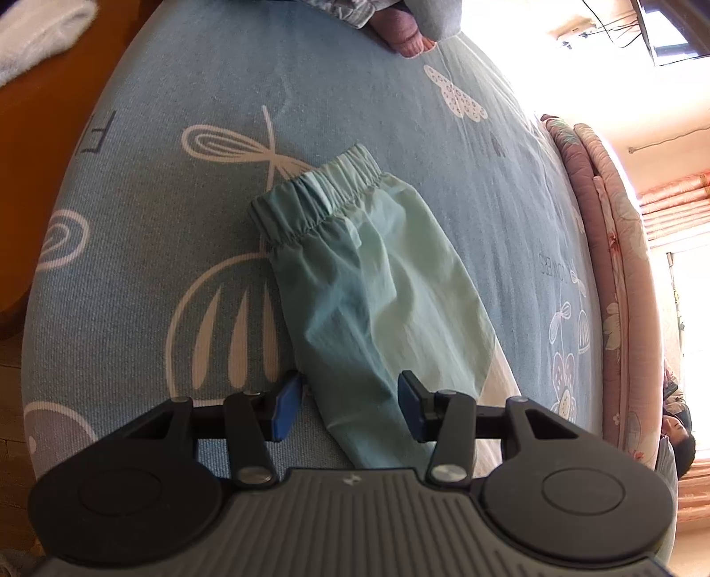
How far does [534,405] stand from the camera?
87 mm

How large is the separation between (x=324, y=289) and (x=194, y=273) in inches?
2.36

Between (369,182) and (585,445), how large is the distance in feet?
0.525

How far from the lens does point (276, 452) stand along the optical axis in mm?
140

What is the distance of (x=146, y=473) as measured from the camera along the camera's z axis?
0.175 ft

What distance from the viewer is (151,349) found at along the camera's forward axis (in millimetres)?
119

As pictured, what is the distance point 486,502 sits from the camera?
5.1 cm

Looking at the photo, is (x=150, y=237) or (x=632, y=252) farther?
(x=632, y=252)

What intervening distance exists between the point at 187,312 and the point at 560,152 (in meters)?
1.115

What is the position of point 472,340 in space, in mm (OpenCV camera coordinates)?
(86, 29, 222)

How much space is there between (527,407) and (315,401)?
100mm

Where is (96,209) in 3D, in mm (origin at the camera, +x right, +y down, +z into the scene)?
(-113, -40, 110)

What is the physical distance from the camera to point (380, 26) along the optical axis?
24.8 centimetres

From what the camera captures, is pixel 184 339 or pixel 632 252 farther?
pixel 632 252

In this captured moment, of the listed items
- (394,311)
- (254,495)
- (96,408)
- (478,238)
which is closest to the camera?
(254,495)

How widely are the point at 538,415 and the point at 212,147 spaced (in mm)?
185

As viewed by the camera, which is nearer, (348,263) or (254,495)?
(254,495)

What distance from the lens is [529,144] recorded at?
506mm

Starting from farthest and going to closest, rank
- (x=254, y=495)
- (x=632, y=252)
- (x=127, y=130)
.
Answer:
(x=632, y=252) → (x=127, y=130) → (x=254, y=495)

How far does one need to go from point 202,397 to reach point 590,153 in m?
1.156

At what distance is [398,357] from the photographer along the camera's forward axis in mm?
180

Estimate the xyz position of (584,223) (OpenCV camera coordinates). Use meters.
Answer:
(0.670, -0.220, 0.764)

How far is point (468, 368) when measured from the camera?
0.216 meters
